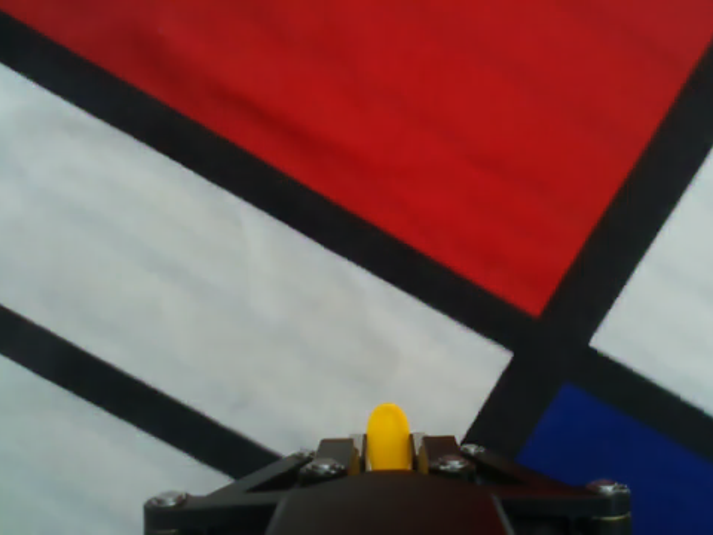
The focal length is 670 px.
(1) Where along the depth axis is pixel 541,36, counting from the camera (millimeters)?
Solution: Somewhere near 292 mm.
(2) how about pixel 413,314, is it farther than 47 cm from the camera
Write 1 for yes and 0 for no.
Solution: 0
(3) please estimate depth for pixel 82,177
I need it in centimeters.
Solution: Approximately 30.7 cm.
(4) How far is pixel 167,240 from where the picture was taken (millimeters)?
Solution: Looks like 309 mm.
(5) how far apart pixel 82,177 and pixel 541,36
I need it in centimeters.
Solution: Around 21.3 cm, point to point.
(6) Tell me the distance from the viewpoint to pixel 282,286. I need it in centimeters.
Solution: Estimated at 30.9 cm.
